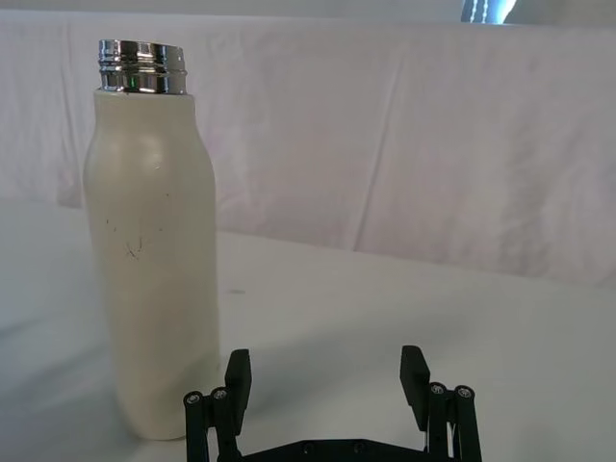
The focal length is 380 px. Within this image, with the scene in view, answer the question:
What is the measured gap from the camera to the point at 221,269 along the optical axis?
1.531 ft

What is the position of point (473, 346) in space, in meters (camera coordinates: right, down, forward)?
(0.149, 0.101, 0.347)

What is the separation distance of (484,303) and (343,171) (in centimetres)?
26.1

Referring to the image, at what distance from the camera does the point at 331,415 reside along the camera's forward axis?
0.26 m

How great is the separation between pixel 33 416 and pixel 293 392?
0.564 ft

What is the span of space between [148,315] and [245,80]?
444 millimetres

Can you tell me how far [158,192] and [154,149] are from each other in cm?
2.0

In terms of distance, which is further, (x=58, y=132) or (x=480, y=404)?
(x=58, y=132)

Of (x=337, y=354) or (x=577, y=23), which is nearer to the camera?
(x=337, y=354)

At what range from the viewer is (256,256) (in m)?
0.51

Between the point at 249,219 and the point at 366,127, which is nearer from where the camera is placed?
the point at 366,127

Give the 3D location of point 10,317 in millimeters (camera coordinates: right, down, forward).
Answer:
(-276, 73, 344)

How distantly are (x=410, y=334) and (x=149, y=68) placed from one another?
30.3 cm

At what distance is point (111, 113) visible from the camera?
6.75 inches

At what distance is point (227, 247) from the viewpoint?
0.54 metres

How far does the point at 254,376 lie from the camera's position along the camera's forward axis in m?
0.29

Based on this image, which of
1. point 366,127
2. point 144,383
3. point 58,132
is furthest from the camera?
point 58,132

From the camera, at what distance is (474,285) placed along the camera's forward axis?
0.47 meters

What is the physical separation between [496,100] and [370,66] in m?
0.17

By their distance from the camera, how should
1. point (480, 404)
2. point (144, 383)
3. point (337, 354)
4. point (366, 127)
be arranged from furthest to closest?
point (366, 127) > point (337, 354) > point (480, 404) > point (144, 383)

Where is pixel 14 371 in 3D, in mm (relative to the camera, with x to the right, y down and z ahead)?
(-223, 101, 282)

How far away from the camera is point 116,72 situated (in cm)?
17.0

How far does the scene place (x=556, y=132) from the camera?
481 mm
